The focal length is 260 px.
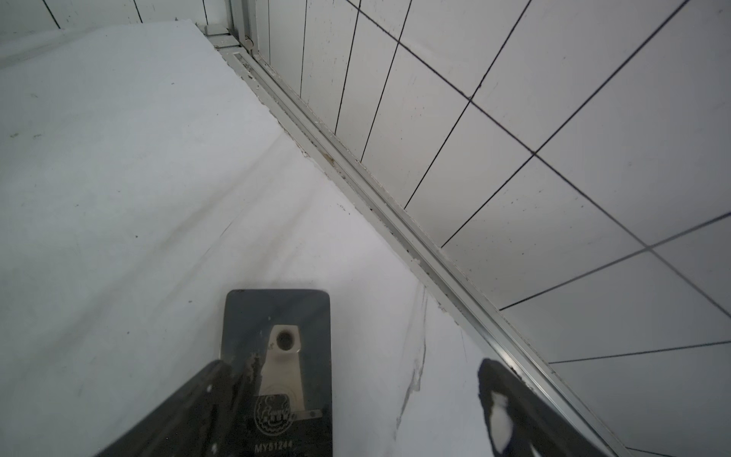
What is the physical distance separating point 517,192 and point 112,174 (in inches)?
12.81

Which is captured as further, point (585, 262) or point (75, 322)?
point (585, 262)

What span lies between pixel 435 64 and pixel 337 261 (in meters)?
0.181

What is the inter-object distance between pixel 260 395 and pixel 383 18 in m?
0.300

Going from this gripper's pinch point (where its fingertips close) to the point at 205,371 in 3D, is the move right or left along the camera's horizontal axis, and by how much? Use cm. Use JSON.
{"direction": "left", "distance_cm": 5.0}

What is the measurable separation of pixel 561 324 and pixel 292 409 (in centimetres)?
23.7

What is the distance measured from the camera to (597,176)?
0.175m

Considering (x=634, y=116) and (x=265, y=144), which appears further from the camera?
(x=265, y=144)

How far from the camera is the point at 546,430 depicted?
2.52 inches

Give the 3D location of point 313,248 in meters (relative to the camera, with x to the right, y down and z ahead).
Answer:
(-0.035, 0.015, 0.205)

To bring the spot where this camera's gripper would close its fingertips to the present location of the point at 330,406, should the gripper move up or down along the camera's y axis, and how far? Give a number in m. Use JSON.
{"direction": "down", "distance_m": 0.042}

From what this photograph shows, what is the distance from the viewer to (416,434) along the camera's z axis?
0.155m

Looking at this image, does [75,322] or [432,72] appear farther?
[432,72]

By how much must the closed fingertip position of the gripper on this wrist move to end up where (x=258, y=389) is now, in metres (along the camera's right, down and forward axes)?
(-0.053, 0.030, 0.042)

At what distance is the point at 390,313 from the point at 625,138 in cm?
18.4

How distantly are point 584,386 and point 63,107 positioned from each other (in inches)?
20.13

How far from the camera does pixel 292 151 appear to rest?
0.856 feet

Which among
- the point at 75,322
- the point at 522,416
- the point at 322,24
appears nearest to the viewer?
the point at 522,416

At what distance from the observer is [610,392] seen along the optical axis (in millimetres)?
216

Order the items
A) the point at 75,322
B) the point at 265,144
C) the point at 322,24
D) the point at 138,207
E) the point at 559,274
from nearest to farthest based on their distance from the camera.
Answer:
the point at 75,322 → the point at 138,207 → the point at 559,274 → the point at 265,144 → the point at 322,24

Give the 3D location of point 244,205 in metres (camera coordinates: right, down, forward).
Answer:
(-0.092, -0.018, 0.210)

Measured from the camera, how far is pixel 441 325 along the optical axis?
0.649ft

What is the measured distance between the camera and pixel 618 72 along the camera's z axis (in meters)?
0.150

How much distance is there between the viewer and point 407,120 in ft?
0.876

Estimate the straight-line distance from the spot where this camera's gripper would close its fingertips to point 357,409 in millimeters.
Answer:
78

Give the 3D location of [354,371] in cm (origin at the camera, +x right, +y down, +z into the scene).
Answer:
(-0.1, 8.6, 16.5)

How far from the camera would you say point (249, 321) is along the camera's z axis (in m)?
0.157
